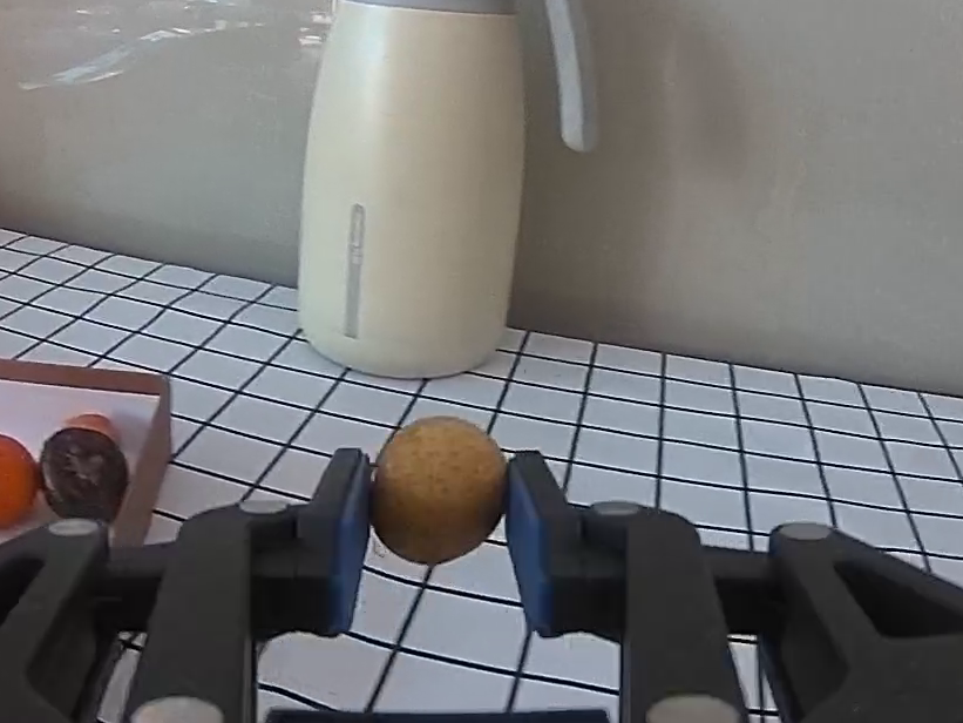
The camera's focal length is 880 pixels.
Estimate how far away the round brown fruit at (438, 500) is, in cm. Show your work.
Actual size ≈ 2.3 cm
Endpoints: (438, 417), (438, 562)
Size in pixels = 562 − 417 = 145 px
Distance from the camera = focal length × actual size / size in pixels = 880 × 2.3 / 145 = 14.0 cm
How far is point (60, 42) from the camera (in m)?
0.671
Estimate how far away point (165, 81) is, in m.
0.656
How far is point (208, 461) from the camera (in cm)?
41.6
